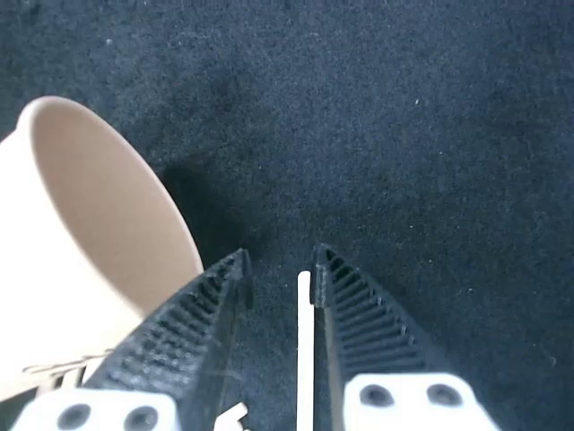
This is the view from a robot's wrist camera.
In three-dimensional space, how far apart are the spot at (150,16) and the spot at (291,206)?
9.3 centimetres

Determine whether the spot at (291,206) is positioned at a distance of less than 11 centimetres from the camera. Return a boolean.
False

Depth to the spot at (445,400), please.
7.7 centimetres

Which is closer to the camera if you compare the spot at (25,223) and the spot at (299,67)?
The spot at (25,223)

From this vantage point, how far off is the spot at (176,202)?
15.9 centimetres

